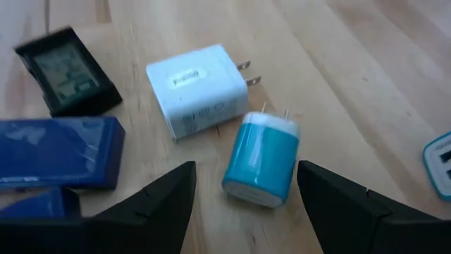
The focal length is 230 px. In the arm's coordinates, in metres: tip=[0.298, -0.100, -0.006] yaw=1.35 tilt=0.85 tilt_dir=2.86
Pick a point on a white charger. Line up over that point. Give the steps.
White charger: at (197, 89)
Going straight down, the gripper lands at: (248, 169)
Gap right in the picture ≈ -0.024 m
Gap up in the picture ≈ 0.031 m
Picture right, in the arm's axes = (cos(yaw), sin(yaw)) = (cos(1.35), sin(1.35)) = (0.219, 0.976)
Picture up, in the arm's axes = (-sin(yaw), cos(yaw)) = (-0.976, 0.219)
Move = gap right × picture right + gap up × picture up = -0.024 × (0.219, 0.976) + 0.031 × (-0.976, 0.219) = (-0.036, -0.017) m
Goal = tip + move = (0.298, -0.100) + (-0.036, -0.017) = (0.262, -0.117) m
Distance to move = √((-0.036)² + (-0.017)²) = 0.040 m
Lined up already (within 0.02 m)? 0.040 ≥ 0.02, so no
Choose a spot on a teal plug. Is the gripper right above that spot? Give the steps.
Teal plug: at (262, 159)
Going straight down, the gripper lands at: (248, 169)
Gap right in the picture ≈ 0.004 m
Gap up in the picture ≈ -0.002 m
Picture right, in the arm's axes = (cos(yaw), sin(yaw)) = (cos(1.35), sin(1.35)) = (0.219, 0.976)
Picture up, in the arm's axes = (-sin(yaw), cos(yaw)) = (-0.976, 0.219)
Move = gap right × picture right + gap up × picture up = 0.004 × (0.219, 0.976) + (-0.002) × (-0.976, 0.219) = (0.003, 0.003) m
Goal = tip + move = (0.298, -0.100) + (0.003, 0.003) = (0.301, -0.097) m
Distance to move = √(0.003² + 0.003²) = 0.004 m
Lined up (within 0.02 m)? 0.004 < 0.02, so yes
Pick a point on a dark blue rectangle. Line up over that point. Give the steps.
Dark blue rectangle: at (57, 153)
Going straight down, the gripper lands at: (248, 169)
Gap right in the picture ≈ -0.087 m
Gap up in the picture ≈ 0.003 m
Picture right, in the arm's axes = (cos(yaw), sin(yaw)) = (cos(1.35), sin(1.35)) = (0.219, 0.976)
Picture up, in the arm's axes = (-sin(yaw), cos(yaw)) = (-0.976, 0.219)
Move = gap right × picture right + gap up × picture up = -0.087 × (0.219, 0.976) + 0.003 × (-0.976, 0.219) = (-0.022, -0.084) m
Goal = tip + move = (0.298, -0.100) + (-0.022, -0.084) = (0.276, -0.184) m
Distance to move = √((-0.022)² + (-0.084)²) = 0.087 m
Lined up already (within 0.02 m)? 0.087 ≥ 0.02, so no
